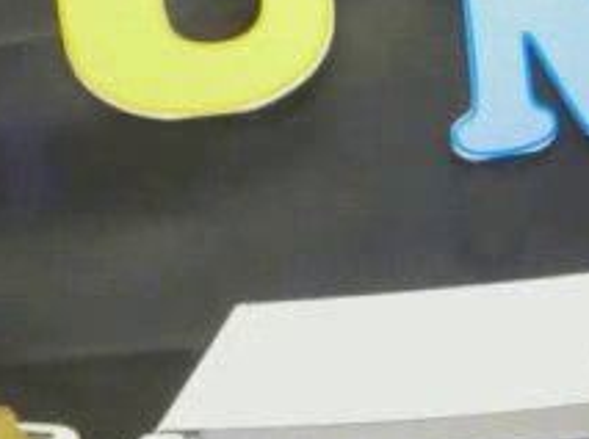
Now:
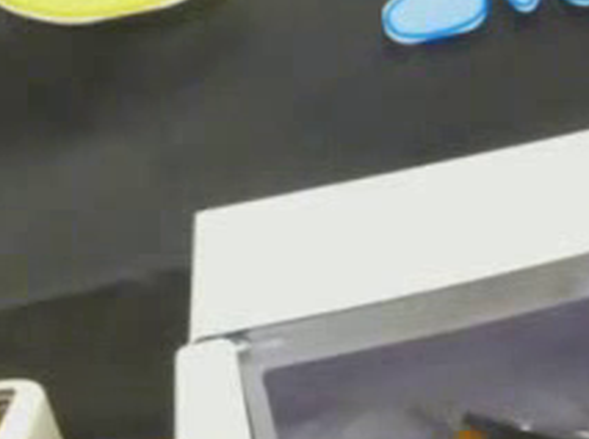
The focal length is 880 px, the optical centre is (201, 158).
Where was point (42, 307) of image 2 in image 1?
[114, 360]
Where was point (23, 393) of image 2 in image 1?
[59, 437]
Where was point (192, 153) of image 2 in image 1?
[263, 243]
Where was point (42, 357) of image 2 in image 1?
[102, 404]
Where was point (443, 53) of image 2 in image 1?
[510, 171]
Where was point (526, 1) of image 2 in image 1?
out of view
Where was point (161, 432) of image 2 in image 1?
out of view
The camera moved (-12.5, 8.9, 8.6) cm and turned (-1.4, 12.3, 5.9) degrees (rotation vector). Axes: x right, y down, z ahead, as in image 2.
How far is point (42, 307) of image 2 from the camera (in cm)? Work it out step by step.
Same point in image 1: (114, 360)
Lens distortion: too large to triangulate
Depth by eye: about 84.0 cm
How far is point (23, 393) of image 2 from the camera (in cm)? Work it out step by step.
Same point in image 1: (59, 437)
Lens distortion: too large to triangulate
Depth by eye: about 65.0 cm
